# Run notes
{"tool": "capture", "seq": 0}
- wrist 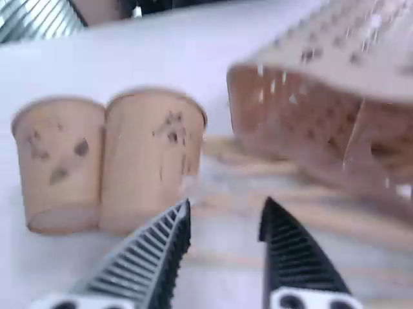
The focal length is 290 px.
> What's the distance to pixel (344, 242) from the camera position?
14.5 cm.
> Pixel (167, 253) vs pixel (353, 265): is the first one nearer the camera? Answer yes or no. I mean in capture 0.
Yes.
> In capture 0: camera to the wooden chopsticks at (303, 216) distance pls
15.5 cm.
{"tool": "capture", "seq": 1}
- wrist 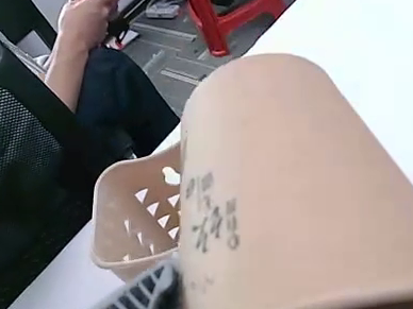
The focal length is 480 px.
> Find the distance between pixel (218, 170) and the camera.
12.2 cm.
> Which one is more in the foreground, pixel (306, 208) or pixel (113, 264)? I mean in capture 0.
Pixel (113, 264).
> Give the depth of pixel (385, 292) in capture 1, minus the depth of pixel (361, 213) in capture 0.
-6.7 cm.
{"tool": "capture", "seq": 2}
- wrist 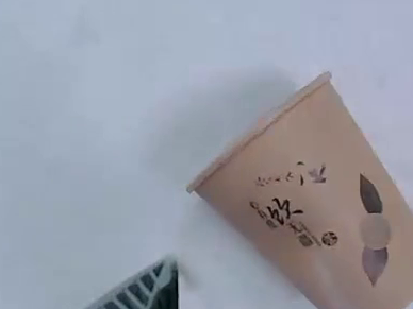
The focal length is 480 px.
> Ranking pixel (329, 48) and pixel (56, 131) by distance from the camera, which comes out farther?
Pixel (56, 131).
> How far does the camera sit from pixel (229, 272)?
25.4 cm.
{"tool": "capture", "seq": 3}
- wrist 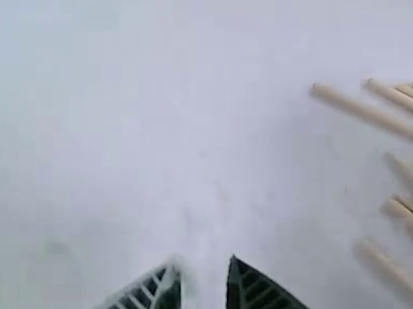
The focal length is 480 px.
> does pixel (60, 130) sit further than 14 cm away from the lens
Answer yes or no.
Yes.
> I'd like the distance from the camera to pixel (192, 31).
30.8 cm.
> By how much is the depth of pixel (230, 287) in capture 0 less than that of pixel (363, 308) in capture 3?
7.3 cm.
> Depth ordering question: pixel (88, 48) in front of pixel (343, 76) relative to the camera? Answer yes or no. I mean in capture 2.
No.
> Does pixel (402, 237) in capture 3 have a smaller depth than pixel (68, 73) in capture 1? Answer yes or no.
Yes.
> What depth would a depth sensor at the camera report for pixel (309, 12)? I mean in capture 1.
61.7 cm.
